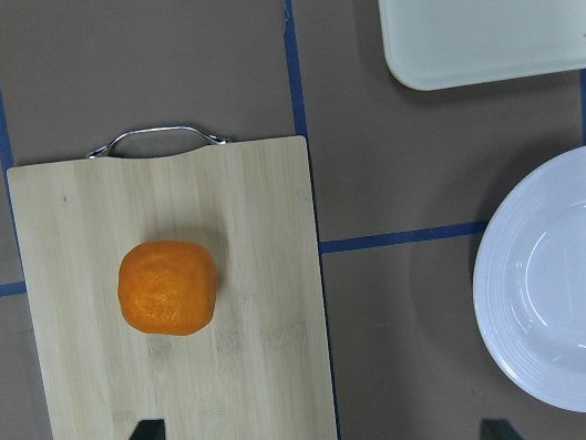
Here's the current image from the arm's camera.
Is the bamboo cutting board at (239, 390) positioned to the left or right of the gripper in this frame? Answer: Left.
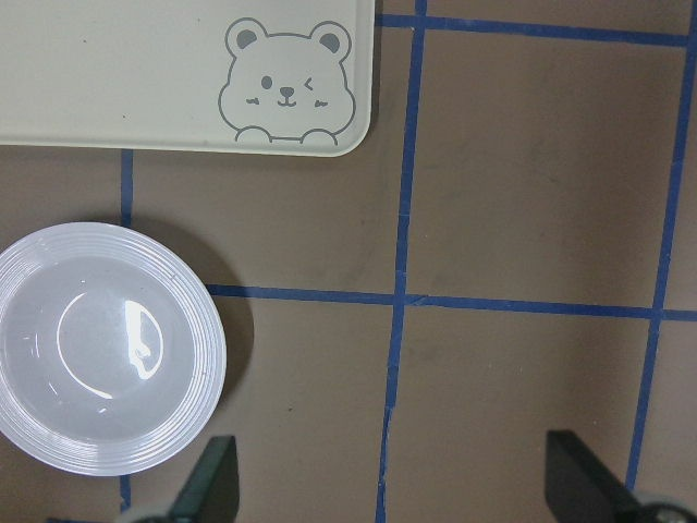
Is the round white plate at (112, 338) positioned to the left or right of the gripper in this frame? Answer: Left.
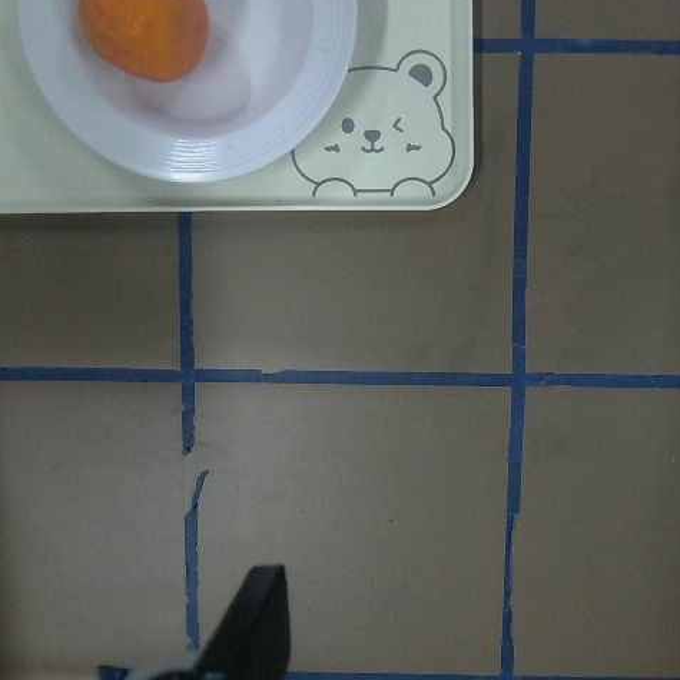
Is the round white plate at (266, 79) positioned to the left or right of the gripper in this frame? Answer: Left.
